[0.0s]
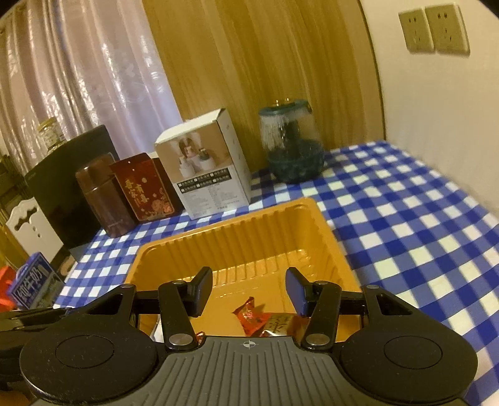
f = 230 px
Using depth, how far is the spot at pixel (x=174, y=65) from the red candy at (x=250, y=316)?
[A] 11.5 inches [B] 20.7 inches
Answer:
[B] 20.7 inches
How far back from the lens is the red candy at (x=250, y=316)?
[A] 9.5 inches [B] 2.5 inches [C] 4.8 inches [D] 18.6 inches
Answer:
[A] 9.5 inches
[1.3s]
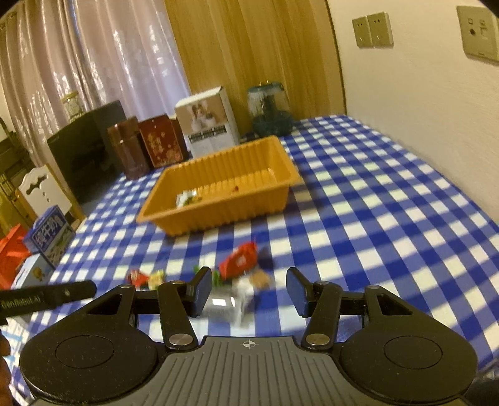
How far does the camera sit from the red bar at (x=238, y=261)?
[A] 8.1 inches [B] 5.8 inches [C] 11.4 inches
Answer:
[C] 11.4 inches
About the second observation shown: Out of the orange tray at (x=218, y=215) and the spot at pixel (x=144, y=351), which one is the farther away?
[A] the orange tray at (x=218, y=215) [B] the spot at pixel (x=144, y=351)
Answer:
[A] the orange tray at (x=218, y=215)
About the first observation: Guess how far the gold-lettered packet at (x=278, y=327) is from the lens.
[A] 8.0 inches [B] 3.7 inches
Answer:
[A] 8.0 inches
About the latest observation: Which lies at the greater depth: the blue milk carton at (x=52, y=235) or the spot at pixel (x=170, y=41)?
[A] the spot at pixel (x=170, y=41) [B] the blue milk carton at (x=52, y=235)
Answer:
[A] the spot at pixel (x=170, y=41)
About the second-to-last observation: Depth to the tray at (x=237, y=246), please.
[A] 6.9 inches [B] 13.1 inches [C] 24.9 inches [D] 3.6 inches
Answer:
[B] 13.1 inches
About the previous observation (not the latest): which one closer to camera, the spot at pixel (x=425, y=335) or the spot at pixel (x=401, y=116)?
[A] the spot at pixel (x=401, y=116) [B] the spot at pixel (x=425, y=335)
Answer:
[B] the spot at pixel (x=425, y=335)
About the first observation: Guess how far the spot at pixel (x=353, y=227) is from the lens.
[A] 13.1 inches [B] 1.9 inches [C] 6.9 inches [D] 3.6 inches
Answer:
[A] 13.1 inches
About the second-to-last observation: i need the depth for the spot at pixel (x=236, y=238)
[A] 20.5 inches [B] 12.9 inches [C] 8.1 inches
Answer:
[B] 12.9 inches
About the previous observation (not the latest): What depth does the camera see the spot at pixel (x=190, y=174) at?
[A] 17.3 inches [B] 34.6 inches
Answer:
[A] 17.3 inches
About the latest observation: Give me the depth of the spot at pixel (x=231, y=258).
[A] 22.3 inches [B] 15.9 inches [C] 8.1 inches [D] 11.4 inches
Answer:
[D] 11.4 inches
